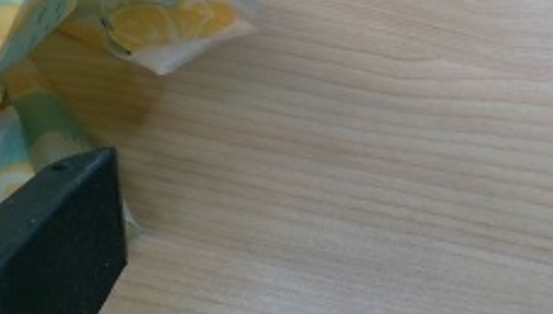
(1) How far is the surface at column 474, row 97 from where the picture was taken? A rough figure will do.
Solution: 18 cm.
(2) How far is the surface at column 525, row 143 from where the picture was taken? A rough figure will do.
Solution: 17 cm.
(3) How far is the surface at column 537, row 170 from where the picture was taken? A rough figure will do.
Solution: 17 cm.
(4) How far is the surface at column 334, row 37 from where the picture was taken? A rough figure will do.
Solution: 20 cm.
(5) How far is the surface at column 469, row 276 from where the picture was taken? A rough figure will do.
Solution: 15 cm.
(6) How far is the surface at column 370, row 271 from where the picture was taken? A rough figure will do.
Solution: 15 cm.
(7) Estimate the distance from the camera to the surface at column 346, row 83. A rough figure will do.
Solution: Maybe 19 cm.
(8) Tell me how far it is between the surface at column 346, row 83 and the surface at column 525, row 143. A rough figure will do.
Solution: Approximately 6 cm.
